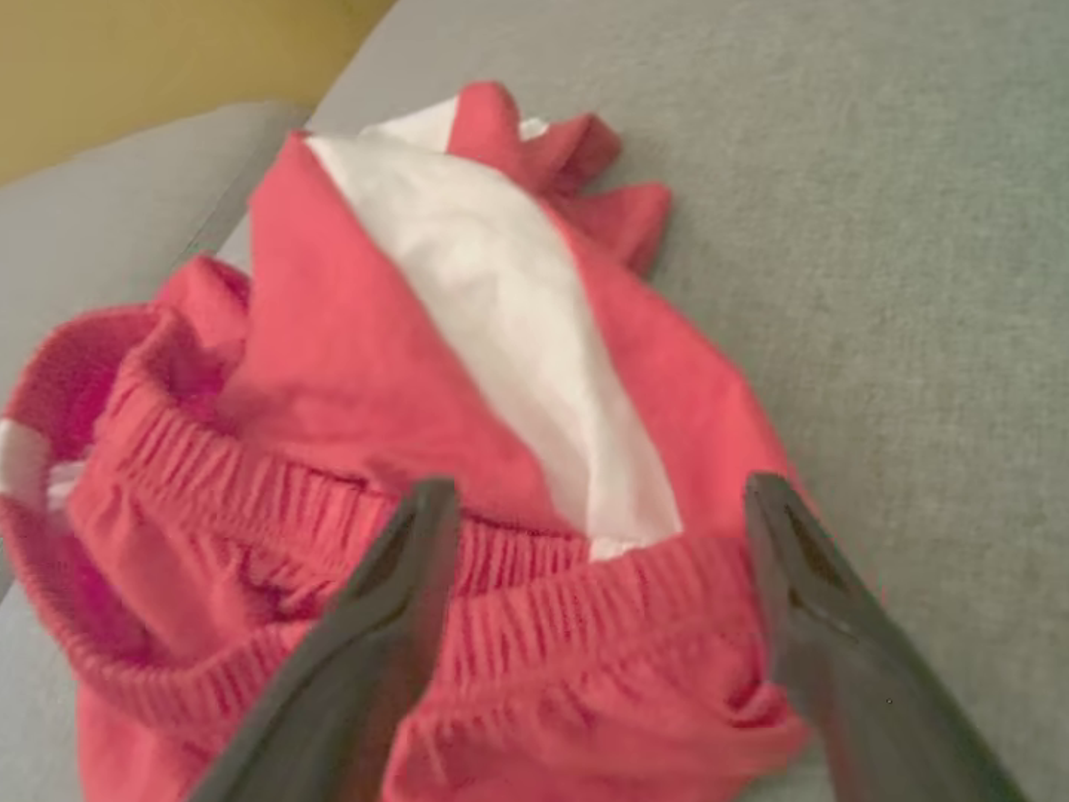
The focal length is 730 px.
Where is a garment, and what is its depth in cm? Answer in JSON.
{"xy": [343, 364], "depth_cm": 14.0}
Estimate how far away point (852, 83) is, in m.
0.202
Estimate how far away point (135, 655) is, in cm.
13.6
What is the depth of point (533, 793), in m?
0.112
